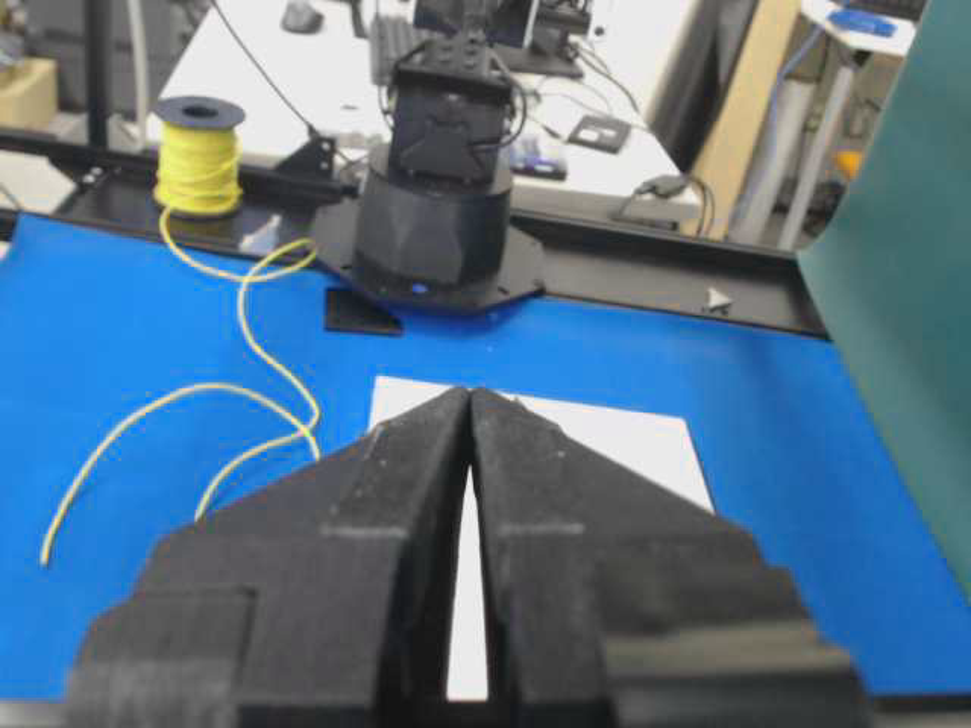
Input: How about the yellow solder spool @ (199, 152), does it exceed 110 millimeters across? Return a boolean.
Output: False
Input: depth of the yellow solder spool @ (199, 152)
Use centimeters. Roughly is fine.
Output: 85
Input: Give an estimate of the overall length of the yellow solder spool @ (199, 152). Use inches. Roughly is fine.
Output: 4
